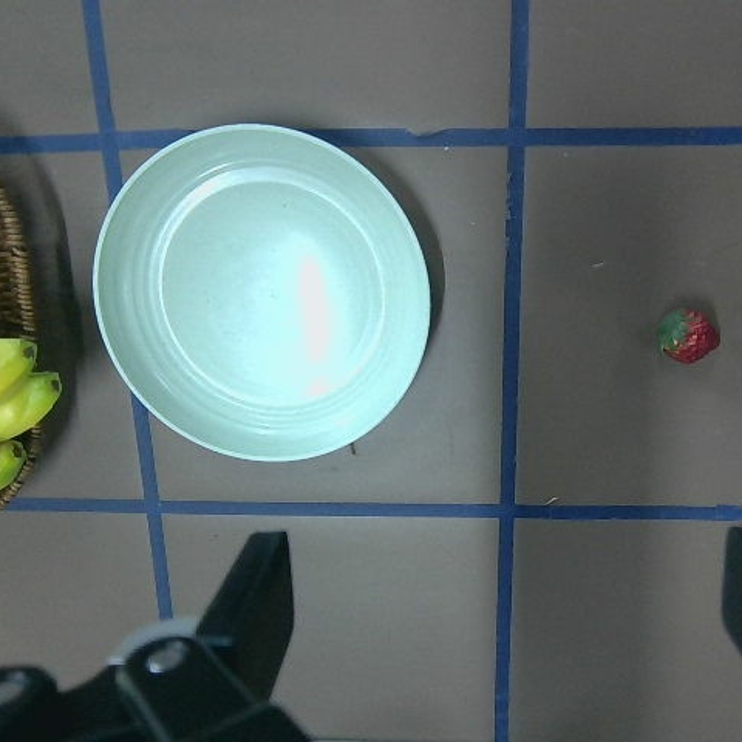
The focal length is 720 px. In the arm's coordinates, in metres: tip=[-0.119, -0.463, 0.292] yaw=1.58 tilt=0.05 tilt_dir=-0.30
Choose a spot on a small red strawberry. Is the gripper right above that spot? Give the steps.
Small red strawberry: at (687, 336)
Spot straight below the gripper: (492, 310)
Offset right in the picture: about 0.112 m
Offset up in the picture: about -0.011 m
Picture right, in the arm's axes = (cos(yaw), sin(yaw)) = (cos(1.58), sin(1.58)) = (-0.009, 1.000)
Picture up, in the arm's axes = (-sin(yaw), cos(yaw)) = (-1.000, -0.009)
Move = offset right * picture right + offset up * picture up = 0.112 * (-0.009, 1.000) + (-0.011) * (-1.000, -0.009) = (0.010, 0.112) m
New position = tip + move = (-0.119, -0.463) + (0.010, 0.112) = (-0.109, -0.351) m
Length of the move = sqrt(0.010^2 + 0.112^2) = 0.112 m
Lined up (within 0.02 m)? 0.112 >= 0.02, so no
